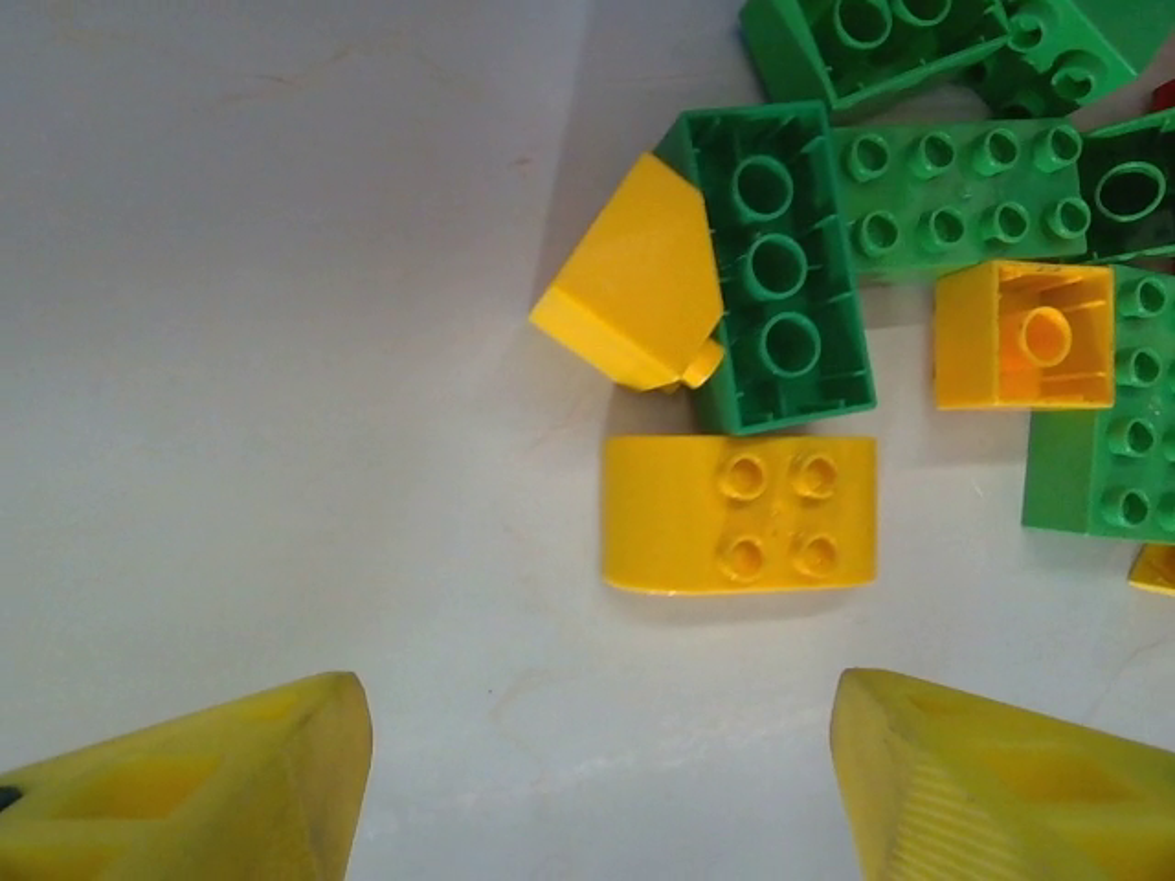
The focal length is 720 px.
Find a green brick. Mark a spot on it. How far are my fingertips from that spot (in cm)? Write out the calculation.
Where the fingertips would meet: pixel (600, 708), depth ≈ 9.4 cm
Green brick: pixel (957, 193), depth ≈ 15.4 cm
Ahead = object depth - fingertip depth = 15.4 - 9.4 = 6.0 cm
Right of the fingertips ≈ 7.8 cm
Down from the fingertips ≈ -8.8 cm
Total distance = sqrt(ahead^2 + right^2 + down^2) = sqrt(6.0^2 + 7.8^2 + (-8.8)^2) = 13.2 cm
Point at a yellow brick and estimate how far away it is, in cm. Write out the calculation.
Position in the image: (634, 301)
Edge pixels: (586, 235), (715, 326)
Span in the image = sqrt((715 - 586)^2 + (326 - 235)^2) = 158 px
Physical span ≈ 2.8 cm
Depth = focal length * physical span / span in the image = 720 * 2.8 / 158 = 12.8 cm
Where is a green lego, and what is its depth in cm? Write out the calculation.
Position in the image: (794, 368)
Edge pixels: (737, 109), (789, 424)
Span in the image = sqrt((789 - 737)^2 + (424 - 109)^2) = 319 px
Physical span ≈ 6.3 cm
Depth = focal length * physical span / span in the image = 720 * 6.3 / 319 = 14.2 cm
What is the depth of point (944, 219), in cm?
15.3
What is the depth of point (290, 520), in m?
0.144
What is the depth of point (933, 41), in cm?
15.4
